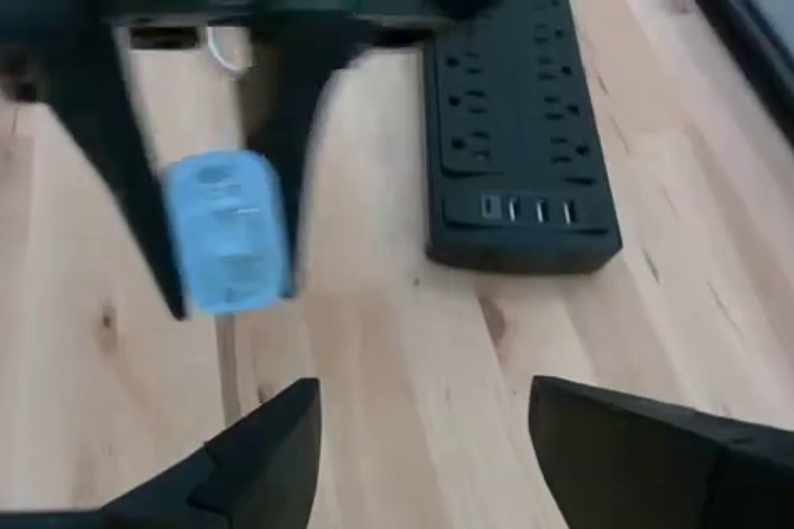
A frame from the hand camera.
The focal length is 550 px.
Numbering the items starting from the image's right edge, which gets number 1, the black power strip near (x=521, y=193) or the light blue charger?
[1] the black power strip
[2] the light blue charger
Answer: 1
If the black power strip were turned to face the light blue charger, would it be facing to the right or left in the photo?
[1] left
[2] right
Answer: 1
